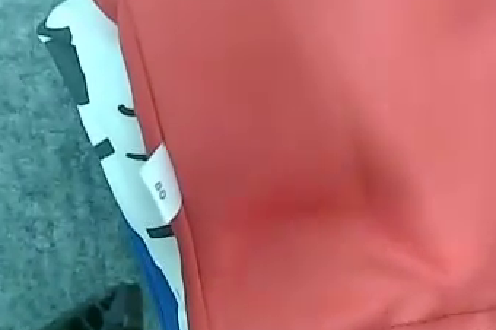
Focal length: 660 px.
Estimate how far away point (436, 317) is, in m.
0.185
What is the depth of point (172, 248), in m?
0.203
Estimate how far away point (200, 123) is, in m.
0.176
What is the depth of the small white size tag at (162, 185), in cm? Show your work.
Actual size ≈ 1.8 cm
Edge pixels: (151, 155), (174, 217)
Size in pixels = √((174 - 151)² + (217 - 155)²) = 66 px
Depth = focal length × actual size / size in pixels = 660 × 1.8 / 66 = 18.0 cm
